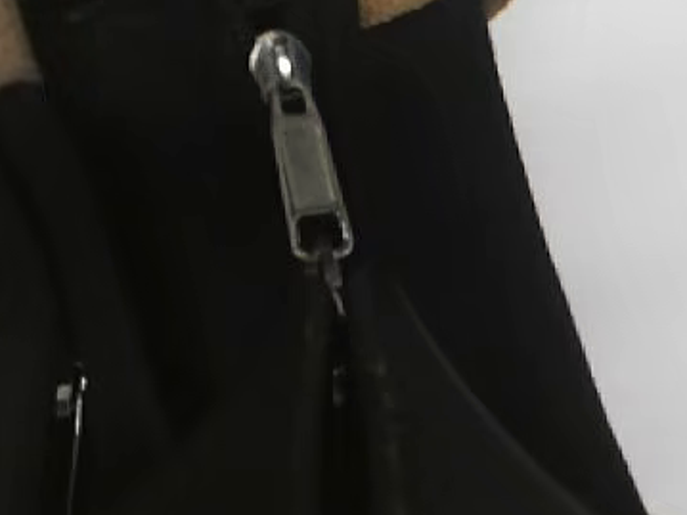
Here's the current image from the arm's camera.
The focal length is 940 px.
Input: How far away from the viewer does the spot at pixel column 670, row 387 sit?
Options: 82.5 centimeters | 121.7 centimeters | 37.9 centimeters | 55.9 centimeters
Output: 37.9 centimeters
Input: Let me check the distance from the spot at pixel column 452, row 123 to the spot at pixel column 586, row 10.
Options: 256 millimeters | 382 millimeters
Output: 256 millimeters
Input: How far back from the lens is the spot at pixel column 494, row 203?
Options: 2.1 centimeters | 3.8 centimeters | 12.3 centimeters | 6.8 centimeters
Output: 12.3 centimeters
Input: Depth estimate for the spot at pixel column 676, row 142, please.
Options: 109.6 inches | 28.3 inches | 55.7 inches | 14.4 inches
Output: 14.4 inches
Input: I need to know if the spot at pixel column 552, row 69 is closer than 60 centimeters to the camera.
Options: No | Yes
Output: Yes
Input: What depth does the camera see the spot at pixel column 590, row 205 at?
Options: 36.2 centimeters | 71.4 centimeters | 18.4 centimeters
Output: 36.2 centimeters
